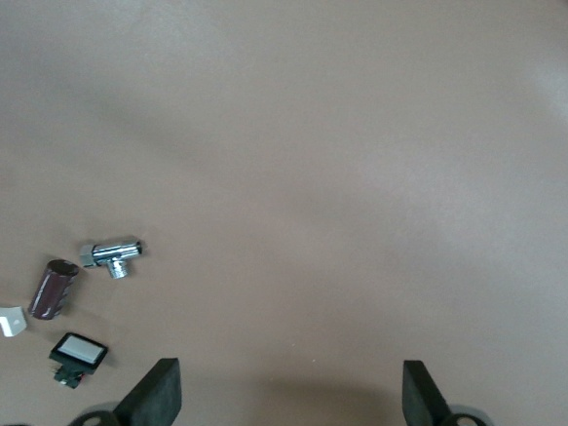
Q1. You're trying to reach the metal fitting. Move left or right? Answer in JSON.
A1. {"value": "left"}

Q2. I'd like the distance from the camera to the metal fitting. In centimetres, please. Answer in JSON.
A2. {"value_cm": 39.4}

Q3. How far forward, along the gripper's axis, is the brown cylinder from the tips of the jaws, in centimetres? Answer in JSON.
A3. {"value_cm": 22.7}

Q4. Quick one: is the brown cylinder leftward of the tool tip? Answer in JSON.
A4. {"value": true}

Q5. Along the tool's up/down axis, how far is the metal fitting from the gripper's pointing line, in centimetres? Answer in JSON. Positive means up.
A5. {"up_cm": 2.3}

